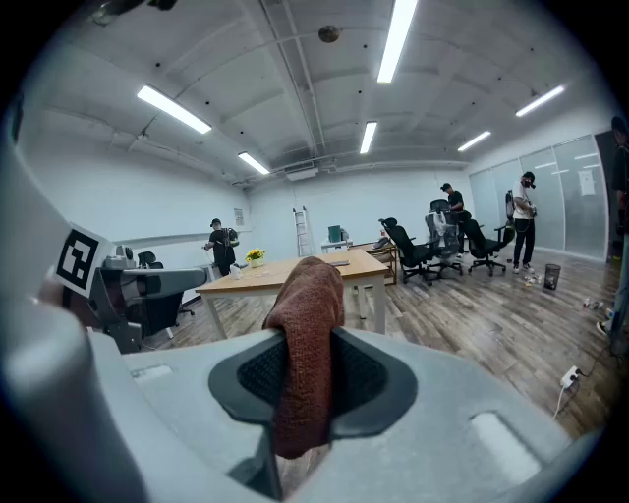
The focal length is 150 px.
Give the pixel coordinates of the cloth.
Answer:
(305, 344)

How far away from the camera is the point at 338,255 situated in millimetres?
1260

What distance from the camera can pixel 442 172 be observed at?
3897mm

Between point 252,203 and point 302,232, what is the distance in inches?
86.88

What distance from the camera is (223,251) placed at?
9.097 ft

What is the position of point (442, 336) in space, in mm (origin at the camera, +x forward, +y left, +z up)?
(909, -1041, -686)

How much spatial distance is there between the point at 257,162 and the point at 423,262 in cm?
381.7

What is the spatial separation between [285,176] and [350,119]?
8.831ft

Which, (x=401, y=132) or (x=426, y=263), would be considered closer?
(x=426, y=263)

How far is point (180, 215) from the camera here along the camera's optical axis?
2445 mm

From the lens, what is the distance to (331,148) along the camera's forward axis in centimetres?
407.5

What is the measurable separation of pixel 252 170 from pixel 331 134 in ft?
8.449

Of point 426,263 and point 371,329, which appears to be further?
point 426,263

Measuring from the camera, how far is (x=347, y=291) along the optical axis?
2.294 meters

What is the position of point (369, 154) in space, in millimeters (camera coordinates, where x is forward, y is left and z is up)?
(3952, -1616, 3057)

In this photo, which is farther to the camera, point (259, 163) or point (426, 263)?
point (259, 163)

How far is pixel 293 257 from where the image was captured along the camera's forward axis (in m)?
5.006

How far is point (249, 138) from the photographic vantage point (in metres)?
2.742
